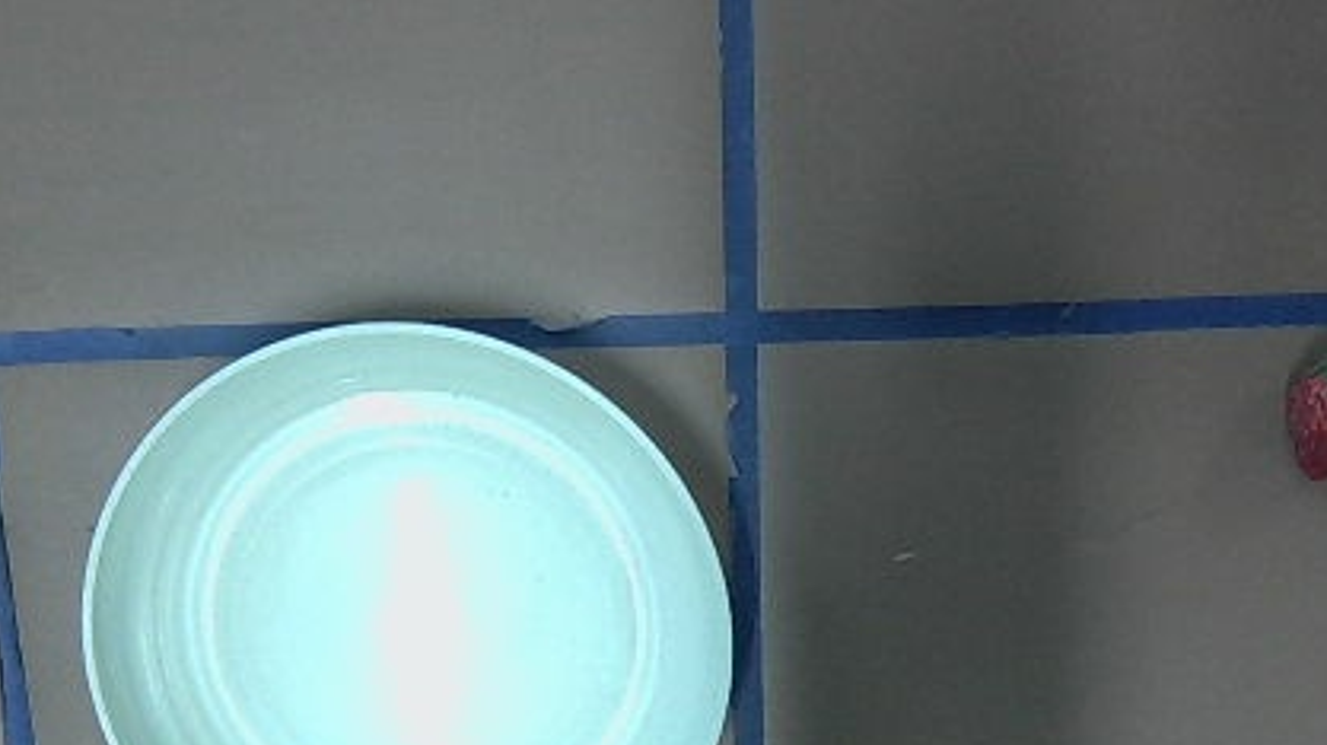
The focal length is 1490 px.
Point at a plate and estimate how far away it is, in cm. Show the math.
Pixel: (408, 616)
Edge pixels: (84, 635), (730, 635)
Span in pixels = 730 - 84 = 646 px
Physical span: about 19.7 cm
Distance = focal length * physical span / span in pixels = 1490 * 19.7 / 646 = 45.4 cm
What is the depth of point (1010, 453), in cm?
46.3
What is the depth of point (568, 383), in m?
0.434
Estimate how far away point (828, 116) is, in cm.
44.0
